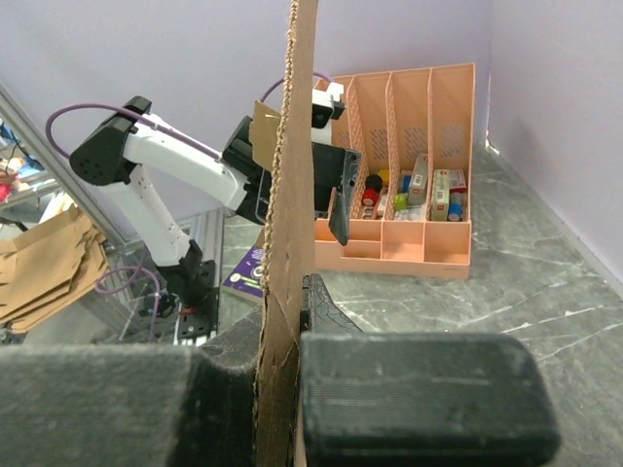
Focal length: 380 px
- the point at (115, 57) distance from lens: 769 millimeters
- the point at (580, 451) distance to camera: 495 millimeters
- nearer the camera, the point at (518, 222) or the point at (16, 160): the point at (518, 222)
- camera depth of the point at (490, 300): 679 millimeters
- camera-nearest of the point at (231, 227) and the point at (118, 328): the point at (118, 328)
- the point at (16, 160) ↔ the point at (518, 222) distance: 1593 millimeters
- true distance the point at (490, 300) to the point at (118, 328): 773 millimeters
